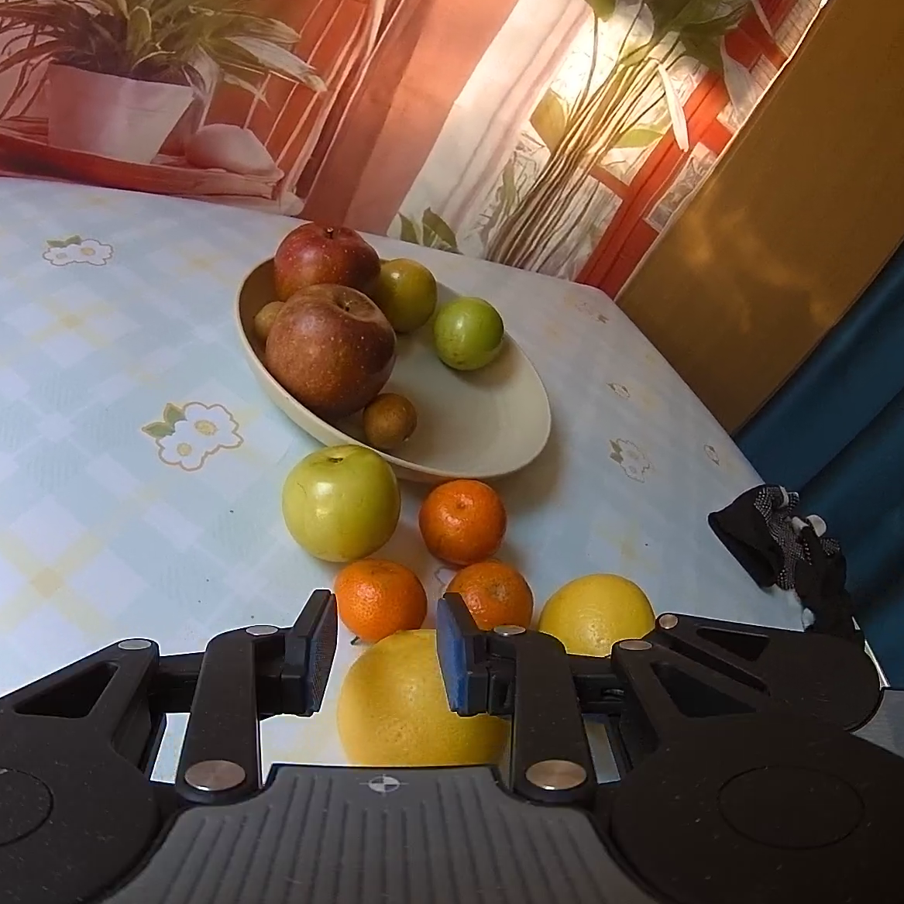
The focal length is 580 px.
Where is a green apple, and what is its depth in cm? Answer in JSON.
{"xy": [338, 497], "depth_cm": 21.6}
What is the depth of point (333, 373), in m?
0.255
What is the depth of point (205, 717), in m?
0.071
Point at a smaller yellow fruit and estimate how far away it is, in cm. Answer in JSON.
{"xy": [592, 613], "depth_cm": 22.2}
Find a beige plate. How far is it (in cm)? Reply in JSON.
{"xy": [484, 424], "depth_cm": 34.9}
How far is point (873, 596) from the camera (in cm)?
55.2
